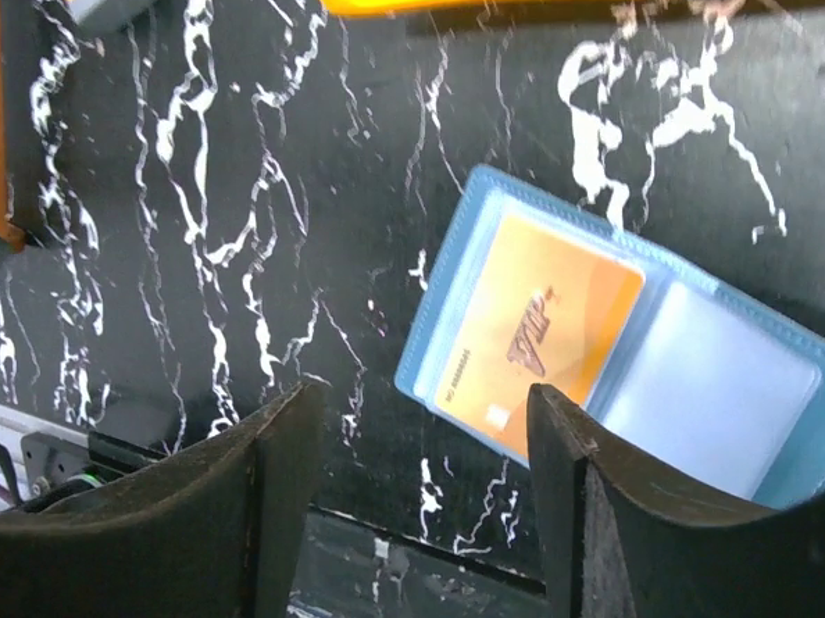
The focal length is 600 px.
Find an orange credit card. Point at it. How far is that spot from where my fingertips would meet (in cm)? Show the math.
Where the fingertips would meet: at (420, 398), depth ~ 14.9 cm
Orange credit card: at (556, 293), depth ~ 21.5 cm
Ahead = object depth - fingertip depth = 21.5 - 14.9 = 6.6 cm
Right of the fingertips ~ 4.5 cm
Down from the fingertips ~ -2.9 cm
Total distance = sqrt(ahead**2 + right**2 + down**2) = sqrt(6.6**2 + 4.5**2 + (-2.9)**2) = 8.5 cm
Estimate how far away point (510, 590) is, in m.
0.27
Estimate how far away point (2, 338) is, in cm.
42.9
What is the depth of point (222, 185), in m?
0.29
